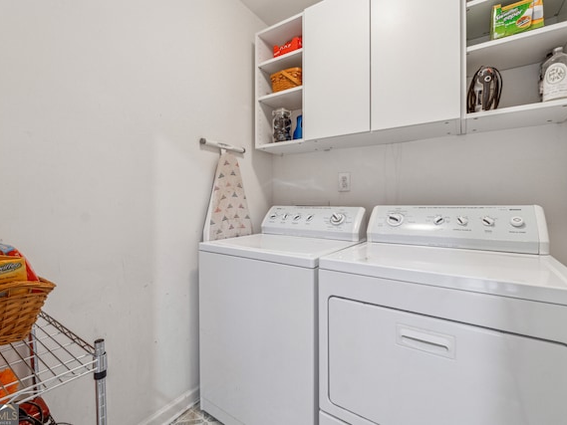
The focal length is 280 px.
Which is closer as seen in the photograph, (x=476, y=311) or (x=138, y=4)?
(x=476, y=311)

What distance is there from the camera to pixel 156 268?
137cm

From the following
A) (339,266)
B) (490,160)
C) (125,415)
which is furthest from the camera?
(490,160)

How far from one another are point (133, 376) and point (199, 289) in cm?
48

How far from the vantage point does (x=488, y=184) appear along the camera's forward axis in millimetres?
1482

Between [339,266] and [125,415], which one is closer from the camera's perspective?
[339,266]

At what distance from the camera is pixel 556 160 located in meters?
1.34

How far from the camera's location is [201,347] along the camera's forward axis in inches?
57.2

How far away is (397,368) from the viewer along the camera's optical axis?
0.93m

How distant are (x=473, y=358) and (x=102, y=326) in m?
1.36

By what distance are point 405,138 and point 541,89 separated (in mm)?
575

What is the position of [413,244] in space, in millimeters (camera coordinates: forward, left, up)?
(1394, -632, -157)

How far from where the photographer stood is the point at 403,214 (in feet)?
4.89

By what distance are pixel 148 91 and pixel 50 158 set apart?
1.78ft

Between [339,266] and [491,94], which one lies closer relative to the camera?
[339,266]

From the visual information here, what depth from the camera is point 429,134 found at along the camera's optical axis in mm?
1544

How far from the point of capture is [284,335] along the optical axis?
1.14 meters

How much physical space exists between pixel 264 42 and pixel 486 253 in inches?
71.4

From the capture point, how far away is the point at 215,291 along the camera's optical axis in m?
1.37

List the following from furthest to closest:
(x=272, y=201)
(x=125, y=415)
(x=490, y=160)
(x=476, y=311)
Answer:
(x=272, y=201) → (x=490, y=160) → (x=125, y=415) → (x=476, y=311)

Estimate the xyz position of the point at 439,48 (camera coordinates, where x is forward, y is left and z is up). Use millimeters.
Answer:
(1284, -701, 741)

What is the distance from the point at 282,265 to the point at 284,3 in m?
1.76

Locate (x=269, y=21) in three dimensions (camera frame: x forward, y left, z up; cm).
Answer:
(207, 11, 142)
